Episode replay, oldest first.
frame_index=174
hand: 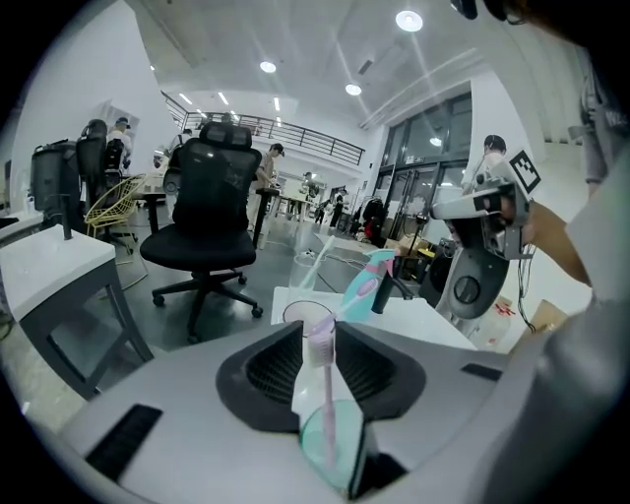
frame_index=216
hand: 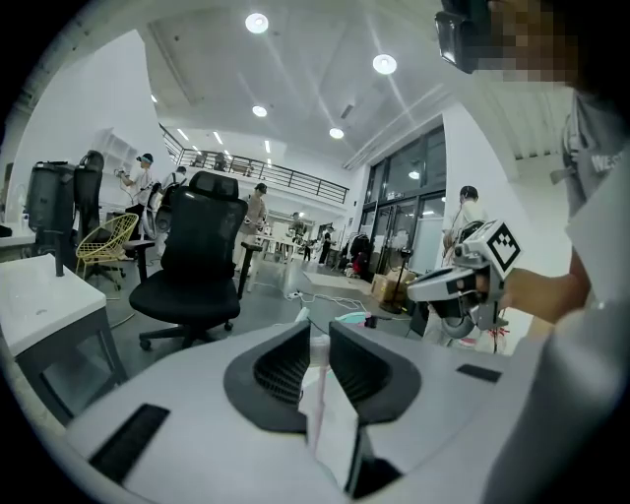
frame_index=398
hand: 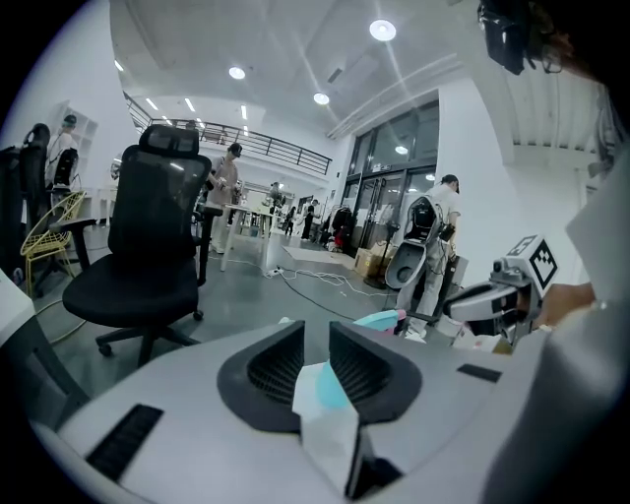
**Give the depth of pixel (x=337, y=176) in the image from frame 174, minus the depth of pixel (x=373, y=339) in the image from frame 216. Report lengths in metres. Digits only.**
5.71

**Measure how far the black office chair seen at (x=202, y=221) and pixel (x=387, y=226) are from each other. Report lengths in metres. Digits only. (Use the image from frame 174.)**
4.41

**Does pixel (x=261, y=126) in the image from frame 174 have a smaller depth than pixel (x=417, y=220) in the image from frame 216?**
No

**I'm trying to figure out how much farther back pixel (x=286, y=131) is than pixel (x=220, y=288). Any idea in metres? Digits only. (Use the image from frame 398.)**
3.47

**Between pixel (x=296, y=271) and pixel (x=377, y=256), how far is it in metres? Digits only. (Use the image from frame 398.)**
1.47

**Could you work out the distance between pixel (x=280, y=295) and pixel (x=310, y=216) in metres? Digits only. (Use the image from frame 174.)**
5.69

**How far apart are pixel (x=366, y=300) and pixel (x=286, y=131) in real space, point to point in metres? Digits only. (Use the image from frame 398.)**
6.23

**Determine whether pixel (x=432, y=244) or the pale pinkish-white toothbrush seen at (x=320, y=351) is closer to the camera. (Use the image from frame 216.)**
pale pinkish-white toothbrush seen at (x=320, y=351)

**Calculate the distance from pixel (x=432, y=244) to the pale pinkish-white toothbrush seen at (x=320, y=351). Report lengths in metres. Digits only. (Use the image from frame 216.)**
3.54

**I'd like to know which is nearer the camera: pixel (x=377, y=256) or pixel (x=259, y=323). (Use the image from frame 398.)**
pixel (x=259, y=323)

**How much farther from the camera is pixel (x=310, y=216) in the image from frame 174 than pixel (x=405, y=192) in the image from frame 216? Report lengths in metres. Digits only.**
2.40

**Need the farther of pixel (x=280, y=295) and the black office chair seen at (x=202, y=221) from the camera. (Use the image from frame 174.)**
black office chair seen at (x=202, y=221)

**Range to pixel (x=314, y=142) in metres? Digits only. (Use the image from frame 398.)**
5.20

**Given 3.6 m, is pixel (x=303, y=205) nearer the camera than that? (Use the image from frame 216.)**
No

